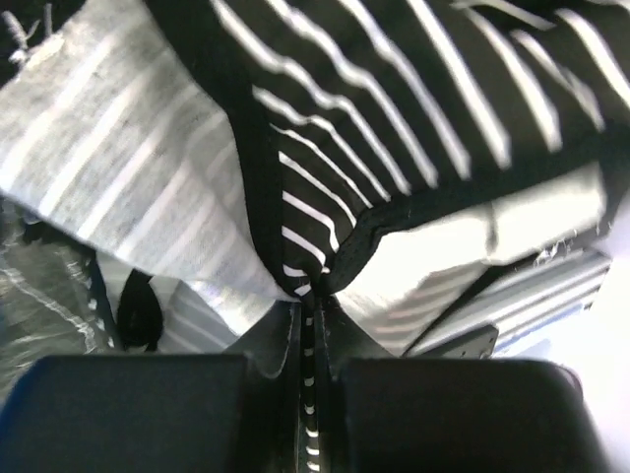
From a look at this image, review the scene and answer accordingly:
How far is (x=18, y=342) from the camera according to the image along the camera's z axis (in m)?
0.180

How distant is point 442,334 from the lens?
369 millimetres

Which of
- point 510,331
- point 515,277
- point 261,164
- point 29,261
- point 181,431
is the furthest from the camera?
point 510,331

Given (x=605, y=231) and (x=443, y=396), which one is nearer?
(x=443, y=396)

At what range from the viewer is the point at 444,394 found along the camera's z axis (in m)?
0.032

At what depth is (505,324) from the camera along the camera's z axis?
0.420 m

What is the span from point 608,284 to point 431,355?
0.991 feet

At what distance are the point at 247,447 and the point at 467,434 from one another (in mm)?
22

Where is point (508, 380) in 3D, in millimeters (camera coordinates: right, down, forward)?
(16, 12, 33)

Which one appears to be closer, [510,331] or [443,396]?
[443,396]

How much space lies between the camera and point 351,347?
83 mm

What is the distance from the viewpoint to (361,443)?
1.19 inches

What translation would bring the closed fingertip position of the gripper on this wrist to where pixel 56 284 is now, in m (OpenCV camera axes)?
(-0.119, 0.001, 0.028)

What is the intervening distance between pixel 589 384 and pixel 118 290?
0.635 meters

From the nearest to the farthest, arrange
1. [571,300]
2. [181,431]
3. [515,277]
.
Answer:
[181,431] < [515,277] < [571,300]

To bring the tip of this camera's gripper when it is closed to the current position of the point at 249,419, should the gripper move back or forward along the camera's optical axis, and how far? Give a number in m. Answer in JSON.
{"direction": "back", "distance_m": 0.110}

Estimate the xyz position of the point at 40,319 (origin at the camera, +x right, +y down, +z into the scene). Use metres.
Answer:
(-0.131, 0.038, 0.180)

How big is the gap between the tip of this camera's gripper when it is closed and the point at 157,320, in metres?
0.100

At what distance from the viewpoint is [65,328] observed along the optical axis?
187mm

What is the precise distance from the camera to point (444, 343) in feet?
1.238

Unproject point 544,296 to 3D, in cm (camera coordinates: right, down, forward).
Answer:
(26.1, 6.4, 43.6)

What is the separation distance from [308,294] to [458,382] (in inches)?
3.57

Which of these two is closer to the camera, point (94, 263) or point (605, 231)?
point (94, 263)

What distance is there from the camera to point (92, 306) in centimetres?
18.8

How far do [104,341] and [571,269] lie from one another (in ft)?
1.602

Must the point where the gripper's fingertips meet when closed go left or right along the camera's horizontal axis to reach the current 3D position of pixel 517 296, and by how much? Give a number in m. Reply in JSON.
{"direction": "right", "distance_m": 0.216}

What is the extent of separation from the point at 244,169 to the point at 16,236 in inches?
4.34
